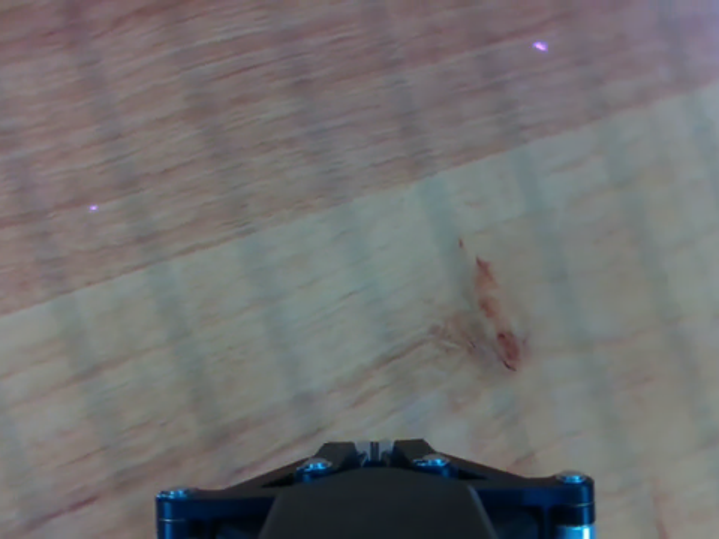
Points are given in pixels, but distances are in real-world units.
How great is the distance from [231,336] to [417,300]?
81 mm

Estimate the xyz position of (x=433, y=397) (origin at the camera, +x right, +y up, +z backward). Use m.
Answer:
(0.032, -0.055, -0.290)

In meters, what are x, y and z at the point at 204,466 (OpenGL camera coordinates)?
(-0.065, -0.083, -0.288)

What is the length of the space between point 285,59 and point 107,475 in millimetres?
190

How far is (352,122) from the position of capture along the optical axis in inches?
11.44

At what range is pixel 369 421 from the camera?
0.950 ft

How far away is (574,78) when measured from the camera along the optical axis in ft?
0.962

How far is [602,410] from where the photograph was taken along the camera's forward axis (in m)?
0.293

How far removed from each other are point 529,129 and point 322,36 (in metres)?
0.097

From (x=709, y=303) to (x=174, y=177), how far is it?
0.238m

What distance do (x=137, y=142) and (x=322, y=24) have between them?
0.093 meters

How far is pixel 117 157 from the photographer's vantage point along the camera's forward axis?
288 millimetres

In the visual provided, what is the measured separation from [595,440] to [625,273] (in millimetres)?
75

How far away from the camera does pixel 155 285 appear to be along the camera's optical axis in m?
0.288

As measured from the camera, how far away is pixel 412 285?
0.291 metres

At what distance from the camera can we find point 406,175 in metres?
0.291

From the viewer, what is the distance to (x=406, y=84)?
29.1cm

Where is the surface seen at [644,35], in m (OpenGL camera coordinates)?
(0.125, 0.102, -0.294)
